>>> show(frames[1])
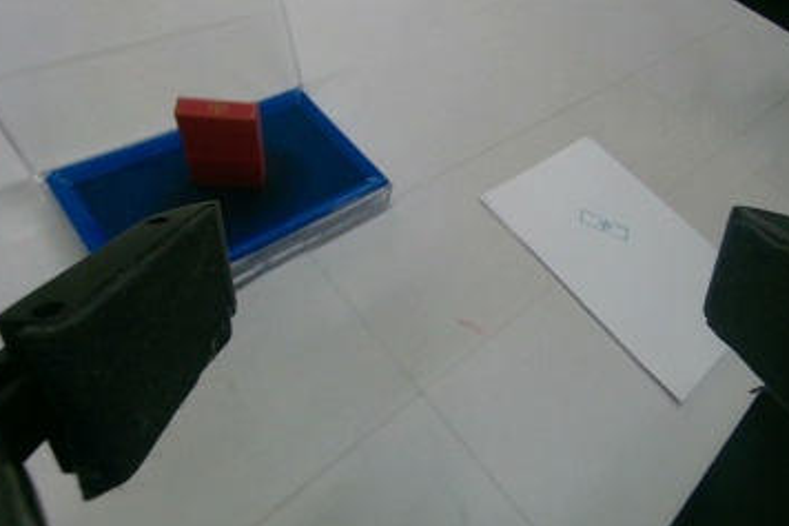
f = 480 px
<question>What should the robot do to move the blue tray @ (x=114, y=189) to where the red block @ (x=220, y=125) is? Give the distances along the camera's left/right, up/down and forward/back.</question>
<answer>Right 0.056 m, up 0.025 m, back 0.016 m</answer>
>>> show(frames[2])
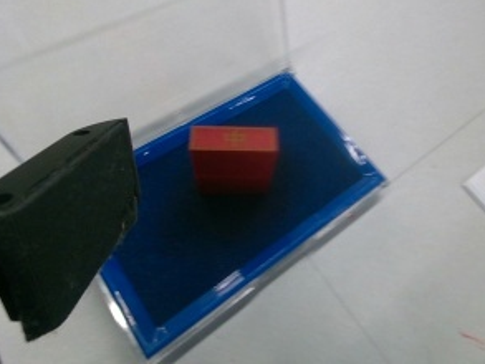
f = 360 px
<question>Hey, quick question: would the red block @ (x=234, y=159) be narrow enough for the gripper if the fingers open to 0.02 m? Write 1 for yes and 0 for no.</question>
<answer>0</answer>
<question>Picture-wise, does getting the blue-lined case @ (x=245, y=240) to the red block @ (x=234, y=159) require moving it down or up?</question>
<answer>Up</answer>
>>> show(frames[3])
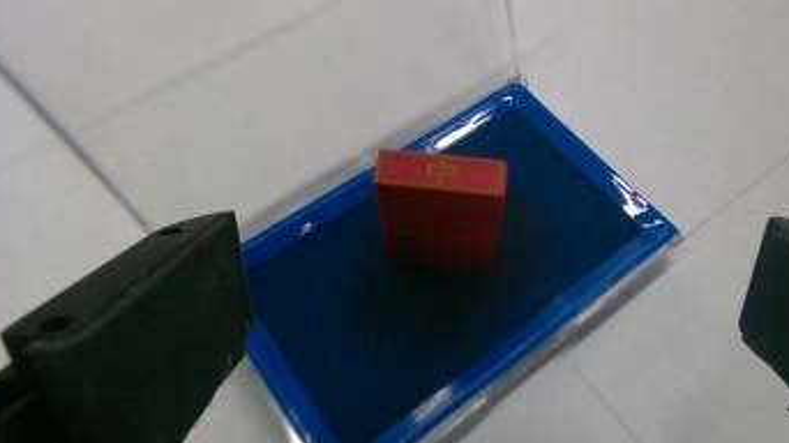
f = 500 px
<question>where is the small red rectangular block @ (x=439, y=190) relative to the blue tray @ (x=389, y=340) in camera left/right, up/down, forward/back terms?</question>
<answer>Right 0.016 m, up 0.040 m, back 0.025 m</answer>
